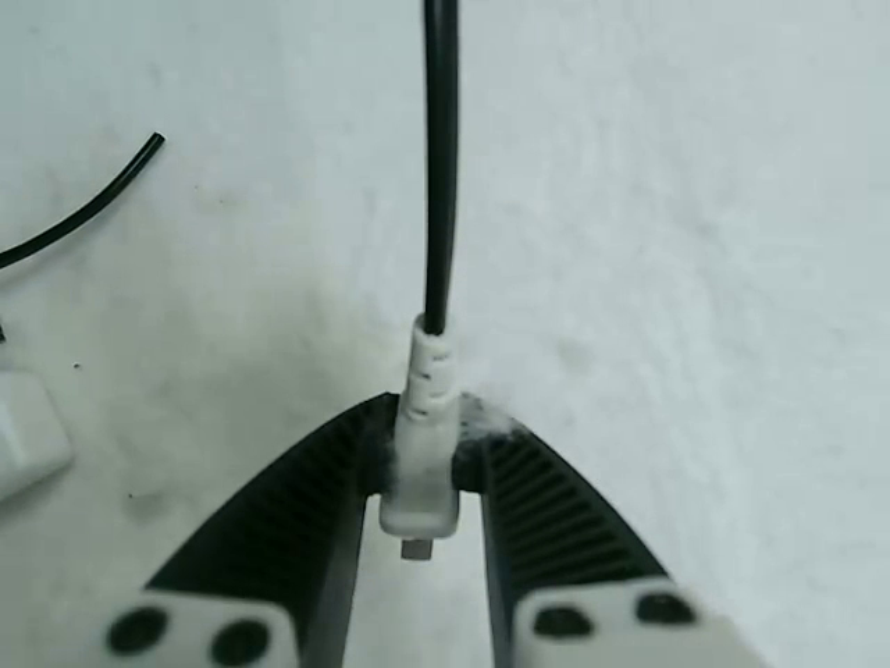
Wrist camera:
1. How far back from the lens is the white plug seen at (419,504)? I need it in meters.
around 0.125 m
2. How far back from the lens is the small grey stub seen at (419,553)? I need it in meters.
around 0.138 m
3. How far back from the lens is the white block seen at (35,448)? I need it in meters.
around 0.170 m
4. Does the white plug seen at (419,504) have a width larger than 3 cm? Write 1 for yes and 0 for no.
0
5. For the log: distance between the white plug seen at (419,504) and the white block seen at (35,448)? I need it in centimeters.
around 11.6 cm
